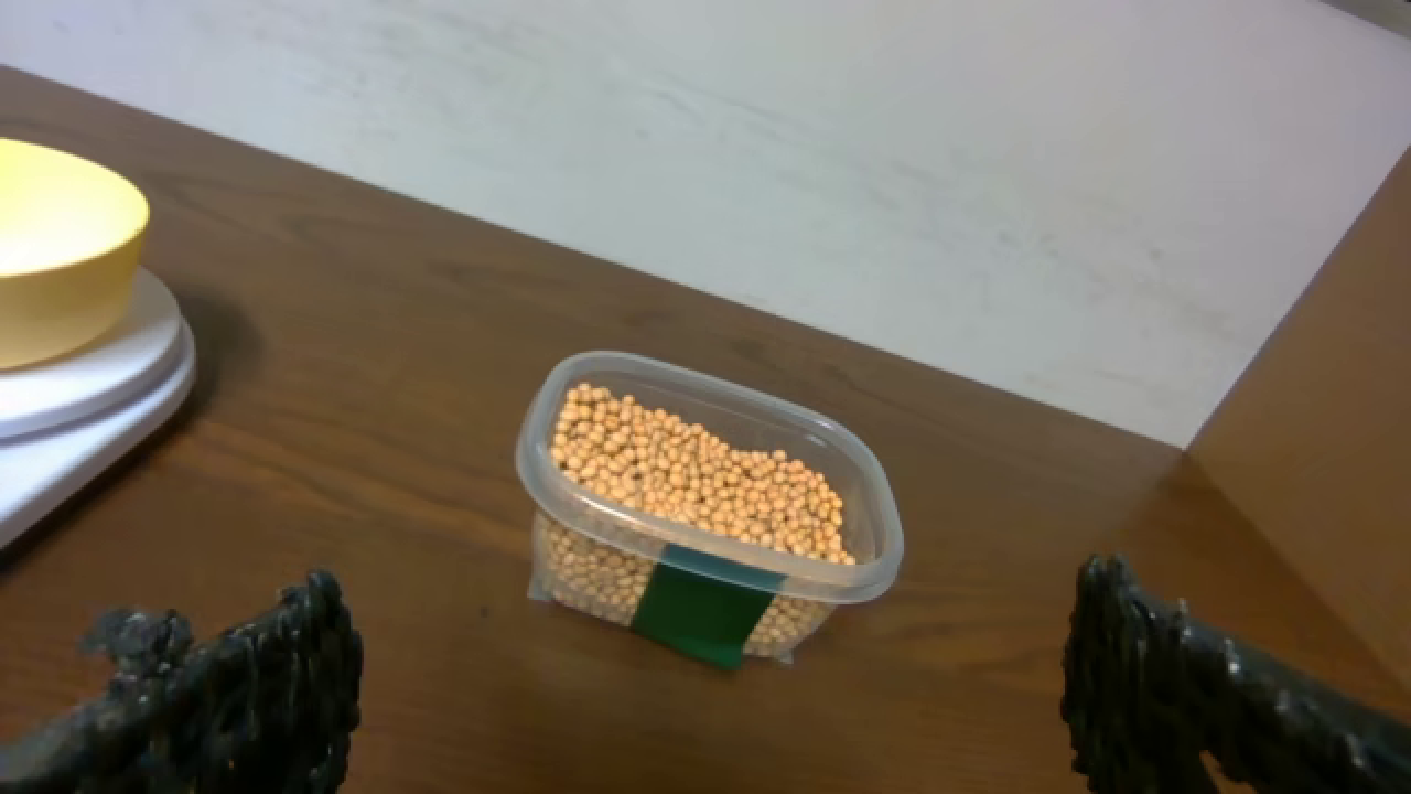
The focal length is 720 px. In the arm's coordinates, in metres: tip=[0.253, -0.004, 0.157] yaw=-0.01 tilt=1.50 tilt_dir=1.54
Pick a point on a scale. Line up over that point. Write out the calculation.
Scale: pixel (84, 400)
Spot straight below the gripper: below the image
Error right in the image ≈ -0.200 m
Error up in the image ≈ 0.159 m
Image right, in the arm's axes = (cos(yaw), sin(yaw)) = (cos(-0.01), sin(-0.01)) = (1.000, -0.010)
Image up, in the arm's axes = (-sin(yaw), cos(yaw)) = (0.010, 1.000)
Move = error right × image right + error up × image up = -0.200 × (1.000, -0.010) + 0.159 × (0.010, 1.000) = (-0.198, 0.161) m
New position = tip + move = (0.253, -0.004) + (-0.198, 0.161) = (0.055, 0.157) m
Distance to move = √((-0.198)² + 0.161²) = 0.255 m
Already lined up (within 0.02 m)? 0.255 ≥ 0.02, so no
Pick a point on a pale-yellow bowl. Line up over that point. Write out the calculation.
Pale-yellow bowl: pixel (71, 206)
Spot straight below the gripper: below the image
Error right in the image ≈ -0.252 m
Error up in the image ≈ 0.230 m
Image right, in the arm's axes = (cos(yaw), sin(yaw)) = (cos(-0.01), sin(-0.01)) = (1.000, -0.010)
Image up, in the arm's axes = (-sin(yaw), cos(yaw)) = (0.010, 1.000)
Move = error right × image right + error up × image up = -0.252 × (1.000, -0.010) + 0.230 × (0.010, 1.000) = (-0.250, 0.233) m
New position = tip + move = (0.253, -0.004) + (-0.250, 0.233) = (0.003, 0.229) m
Distance to move = √((-0.250)² + 0.233²) = 0.342 m
Already lined up (within 0.02 m)? 0.342 ≥ 0.02, so no
